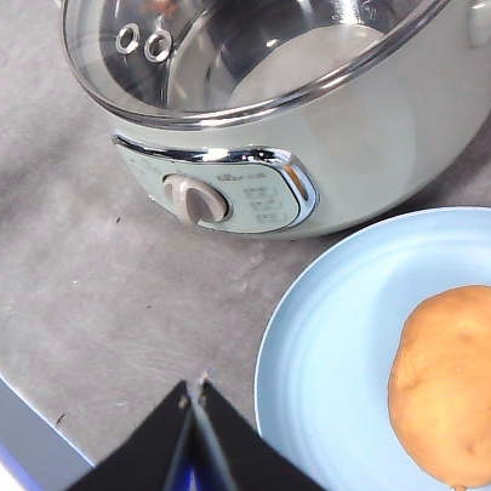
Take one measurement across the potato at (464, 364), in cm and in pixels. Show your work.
Real size: about 9.1 cm
Edges: (446, 482), (477, 287)
Size in the image = sqrt((477 - 446)^2 + (482 - 287)^2) = 197 px
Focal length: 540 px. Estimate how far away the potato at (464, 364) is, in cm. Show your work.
Distance = focal length * real size / size in the image = 540 * 9.1 / 197 = 24.9 cm
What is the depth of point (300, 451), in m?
0.307
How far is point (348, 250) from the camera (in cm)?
32.6
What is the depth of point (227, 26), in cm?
41.1
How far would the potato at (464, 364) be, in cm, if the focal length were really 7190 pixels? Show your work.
Distance = focal length * real size / size in the image = 7190 * 9.1 / 197 = 332.1 cm
